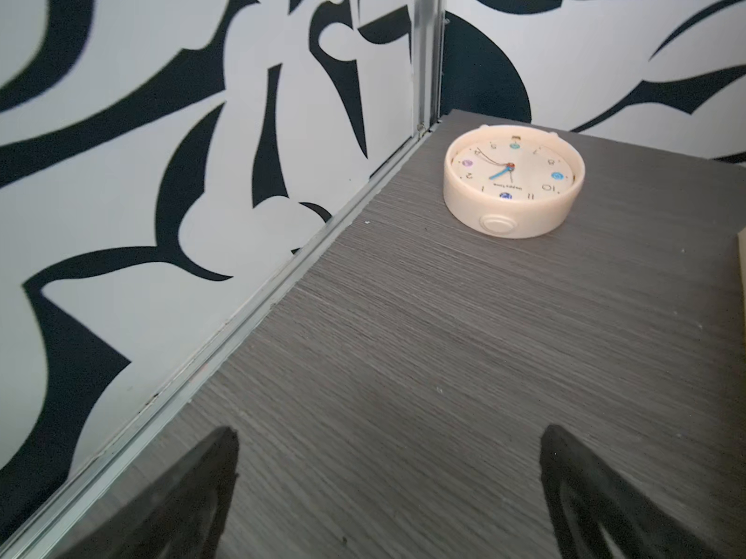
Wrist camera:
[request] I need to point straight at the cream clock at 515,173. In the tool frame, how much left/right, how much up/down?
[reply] Aligning the claw with the cream clock at 515,173 in gripper coordinates takes 127 millimetres right and 29 millimetres up.
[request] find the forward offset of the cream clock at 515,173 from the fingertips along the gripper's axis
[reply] Approx. 238 millimetres.
